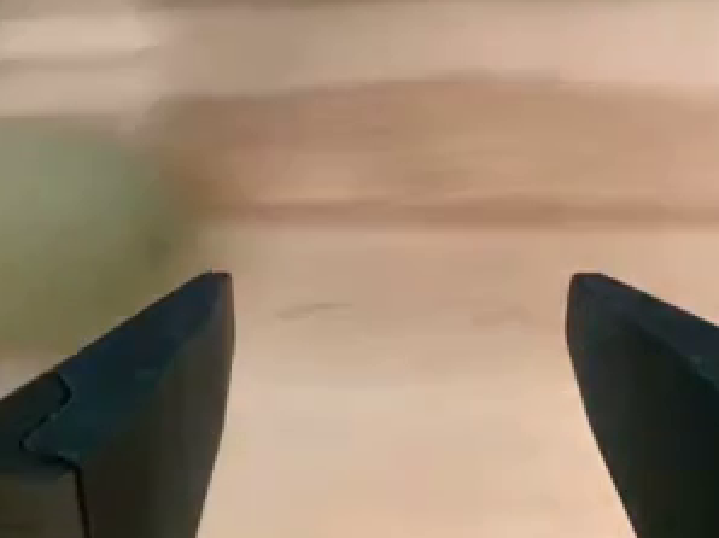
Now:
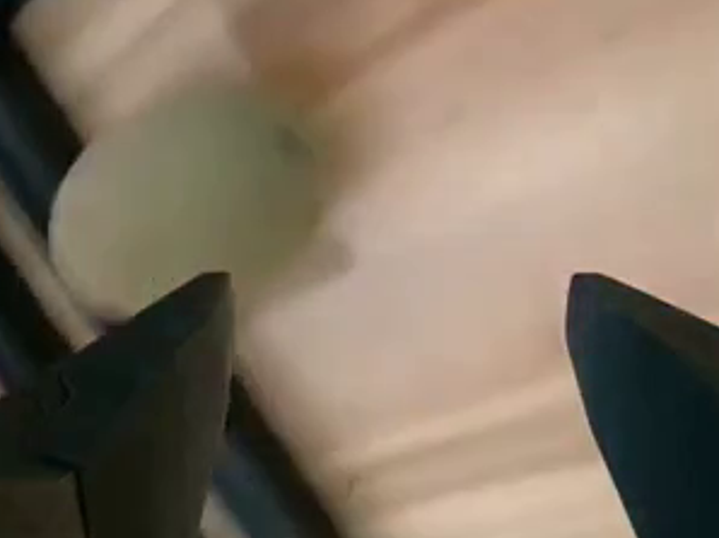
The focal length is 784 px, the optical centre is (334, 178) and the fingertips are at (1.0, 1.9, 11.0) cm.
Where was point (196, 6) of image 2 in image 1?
[136, 69]
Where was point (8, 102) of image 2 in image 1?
out of view
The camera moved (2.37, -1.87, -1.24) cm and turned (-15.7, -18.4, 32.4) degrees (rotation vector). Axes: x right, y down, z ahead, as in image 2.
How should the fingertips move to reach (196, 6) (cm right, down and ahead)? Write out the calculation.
Same point in image 1: (136, 69)
Lens distortion: small
With the camera's turn undone = (136, 69) rotated by (15.7, 18.4, -32.4) degrees = (287, -86)
Parallax in y = -86 - 6 = -92 px
Pixels from centre = -86 - 178 = -264 px
Depth = (focal length * move down - pixels from centre * move ahead) / parallax = (784 * (-1.87) - (-264) * (-1.24)) / (-92) = (-1466.08 - 327.36) / (-92) = -1793.44 / (-92) = 19.5 cm
Right of the camera = (x - centre x) * depth / focal length = (196 - 334) * 19.5 / 784 = -3.4 cm
Down from the camera = (y - centre y) * depth / focal length = (6 - 178) * 19.5 / 784 = -4.3 cm
From the fingertips = (right, down, depth) - fingertips = (-3.4, -4.3, 19.5) - (1.0, 1.9, 11.0) = (-4.4, -6.2, 8.5) cm
Would closing now pinch that exact spot? no
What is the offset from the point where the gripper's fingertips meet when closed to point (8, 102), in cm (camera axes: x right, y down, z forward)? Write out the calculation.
Same point in image 1: out of view, so can't triangulate
Depth by eye ~ 20.8 cm
Right of the camera = (x - centre x) * depth / focal length = (8 - 334) * 20.8 / 784 = -8.6 cm
Down from the camera = (y - centre y) * depth / focal length = (102 - 178) * 20.8 / 784 = -2.0 cm
From the fingertips = (right, down, depth) - fingertips = (-8.6, -2.0, 20.8) - (1.0, 1.9, 11.0) = (-9.6, -3.9, 9.8) cm
Would closing now pinch that exact spot? no
